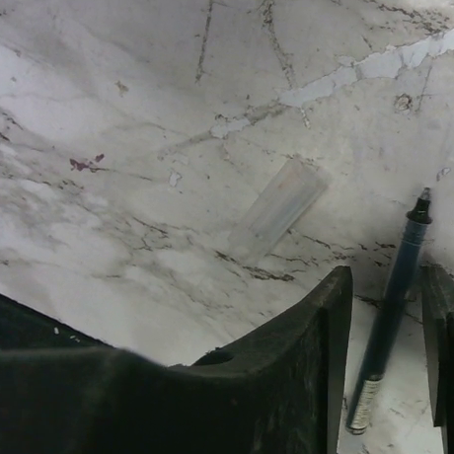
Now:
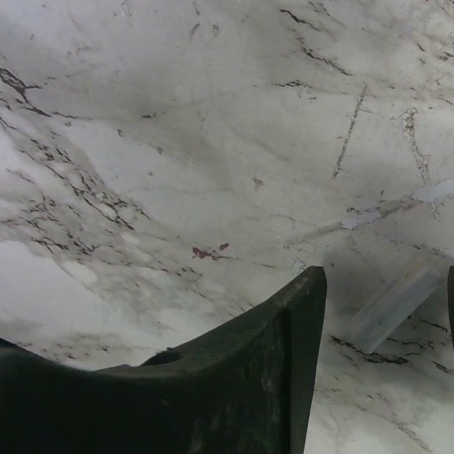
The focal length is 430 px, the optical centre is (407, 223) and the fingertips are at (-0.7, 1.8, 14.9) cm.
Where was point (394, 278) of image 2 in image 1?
[269, 190]
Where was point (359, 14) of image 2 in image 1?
out of view
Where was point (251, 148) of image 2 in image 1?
[109, 49]
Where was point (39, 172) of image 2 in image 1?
out of view
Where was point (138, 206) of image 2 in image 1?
[9, 115]
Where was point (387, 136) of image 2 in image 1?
[246, 33]
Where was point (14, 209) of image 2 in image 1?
out of view
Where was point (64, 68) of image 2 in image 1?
out of view
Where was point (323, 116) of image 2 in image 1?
[177, 11]
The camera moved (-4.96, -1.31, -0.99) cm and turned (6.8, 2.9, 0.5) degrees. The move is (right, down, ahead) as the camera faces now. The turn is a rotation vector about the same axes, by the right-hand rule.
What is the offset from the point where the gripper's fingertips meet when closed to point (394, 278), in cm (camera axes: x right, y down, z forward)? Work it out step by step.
Same point in image 1: (269, 190)
Lens distortion: small
Without the rotation = (269, 190) rotated by (-6.8, -2.9, -0.5) degrees = (245, 242)
Parallax in x = 245 - 394 = -149 px
Pixels from centre = 245 - 407 = -162 px
Depth = (focal length · move right - pixels from centre · move ahead) / parallax = (430 · (-4.96) - (-162) · (-0.99)) / (-149) = (-2132.8 - 160.38) / (-149) = -2293.18 / (-149) = 15.4 cm
Right of the camera = (x - centre x) · depth / focal length = (394 - 407) · 15.4 / 430 = -0.5 cm
Down from the camera = (y - centre y) · depth / focal length = (278 - 223) · 15.4 / 430 = 2.0 cm
From the fingertips = (right, down, depth) - fingertips = (-0.5, 2.0, 15.4) - (-0.7, 1.8, 14.9) = (0.2, 0.2, 0.5) cm
Between the fingers? yes
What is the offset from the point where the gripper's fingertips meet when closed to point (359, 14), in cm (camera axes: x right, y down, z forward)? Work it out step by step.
Same point in image 1: out of view, so can't triangulate
Estimated depth ≈ 13.5 cm
Right of the camera = (x - centre x) · depth / focal length = (359 - 407) · 13.5 / 430 = -1.5 cm
Down from the camera = (y - centre y) · depth / focal length = (14 - 223) · 13.5 / 430 = -6.6 cm
From the fingertips = (right, down, depth) - fingertips = (-1.5, -6.6, 13.5) - (-0.7, 1.8, 14.9) = (-0.8, -8.4, -1.4) cm
Between the fingers? no
